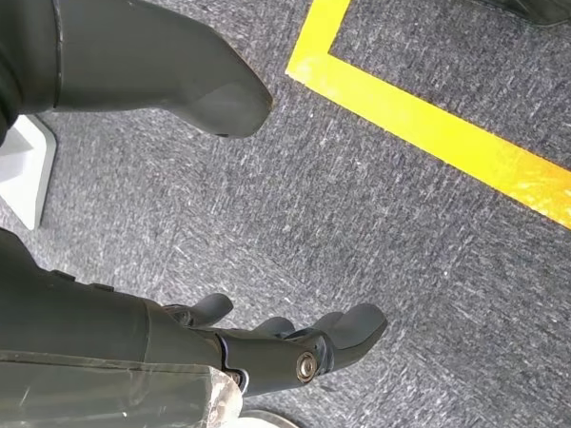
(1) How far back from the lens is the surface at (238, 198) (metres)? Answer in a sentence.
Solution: The estimated depth of the surface at (238, 198) from the camera is 0.737 metres.
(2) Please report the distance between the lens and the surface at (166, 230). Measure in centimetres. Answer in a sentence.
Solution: Along the camera's viewing axis, the surface at (166, 230) is 85.0 centimetres out.
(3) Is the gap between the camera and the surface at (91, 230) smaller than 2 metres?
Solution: yes
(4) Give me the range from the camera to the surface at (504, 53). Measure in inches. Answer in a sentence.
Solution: From the viewpoint of this photo, the surface at (504, 53) is 19.5 inches away.
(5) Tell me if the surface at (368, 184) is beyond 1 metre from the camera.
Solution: no
